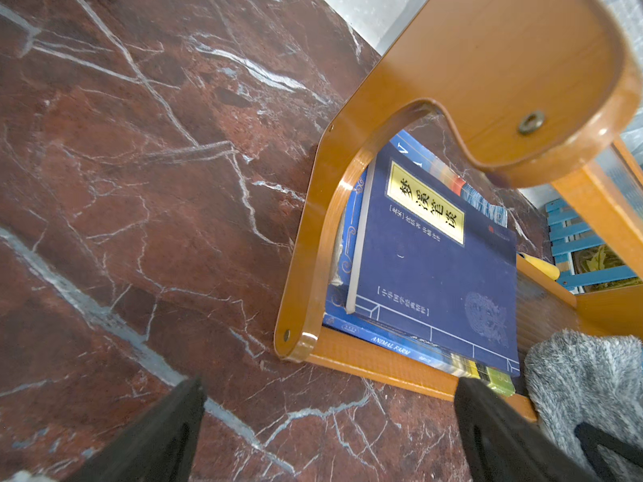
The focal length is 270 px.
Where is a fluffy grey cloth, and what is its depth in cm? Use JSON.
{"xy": [584, 372], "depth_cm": 26.2}
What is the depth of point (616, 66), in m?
0.06
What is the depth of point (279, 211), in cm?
20.6
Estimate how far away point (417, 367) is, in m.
0.20
